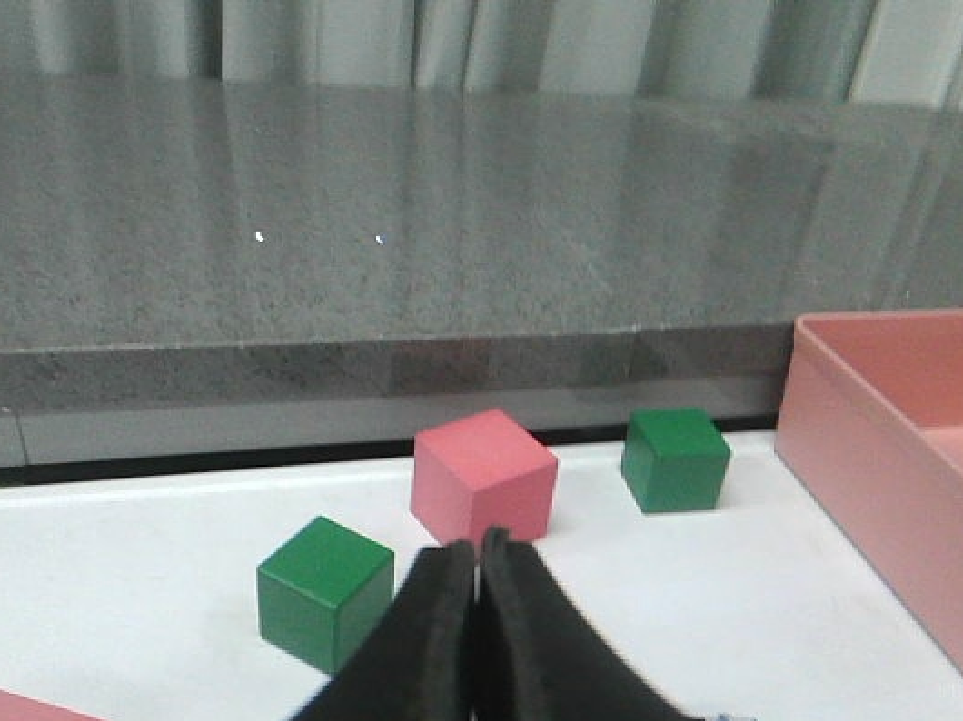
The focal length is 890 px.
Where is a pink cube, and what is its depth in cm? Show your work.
Location: (484, 473)
Edge pixels: (414, 472), (552, 481)
Apparent size = sqrt((552 - 414)^2 + (481 - 472)^2) = 138 px
True size: about 8.0 cm
Distance = focal length * true size / apparent size = 890 * 8.0 / 138 = 51.6 cm
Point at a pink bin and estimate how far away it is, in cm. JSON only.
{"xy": [900, 453], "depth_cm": 48.8}
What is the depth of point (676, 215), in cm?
74.8
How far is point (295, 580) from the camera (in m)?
0.42
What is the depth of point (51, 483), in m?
0.55
